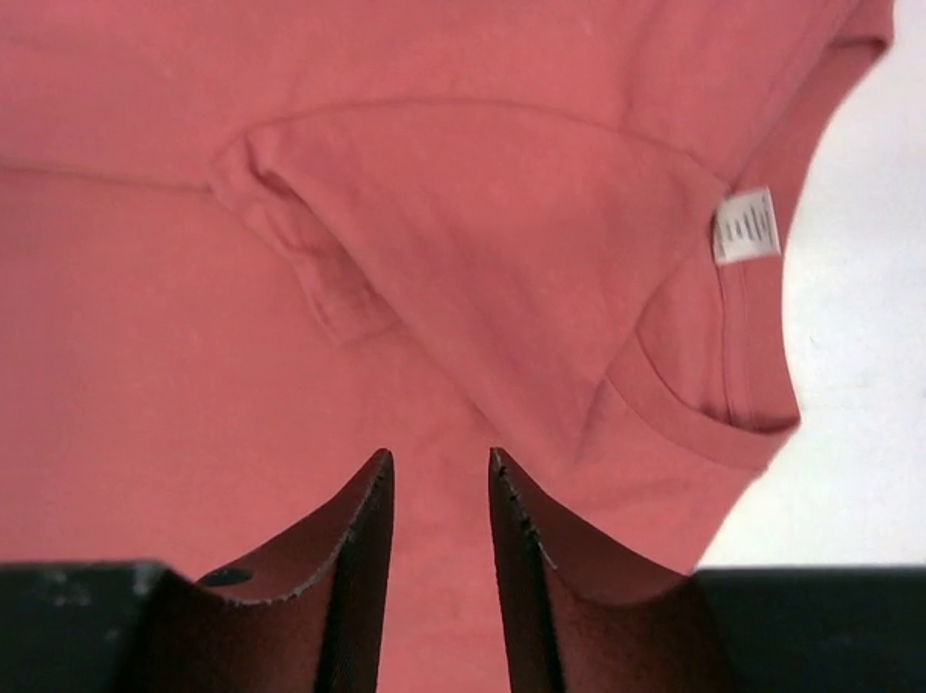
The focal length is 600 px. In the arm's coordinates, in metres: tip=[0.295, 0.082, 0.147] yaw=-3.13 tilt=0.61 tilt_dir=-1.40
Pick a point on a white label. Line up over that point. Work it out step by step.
White label: pixel (747, 236)
Spot straight below the gripper: (475, 343)
Error right in the picture ≈ 0.108 m
Error up in the picture ≈ 0.047 m
Picture right, in the arm's axes = (cos(yaw), sin(yaw)) = (cos(-3.13), sin(-3.13)) = (-1.000, -0.012)
Picture up, in the arm's axes = (-sin(yaw), cos(yaw)) = (0.012, -1.000)
Move = error right × picture right + error up × picture up = 0.108 × (-1.000, -0.012) + 0.047 × (0.012, -1.000) = (-0.107, -0.048) m
Target = tip + move = (0.295, 0.082) + (-0.107, -0.048) = (0.188, 0.034) m
Distance to move = √((-0.107)² + (-0.048)²) = 0.117 m
Already lined up (within 0.02 m)? 0.117 ≥ 0.02, so no
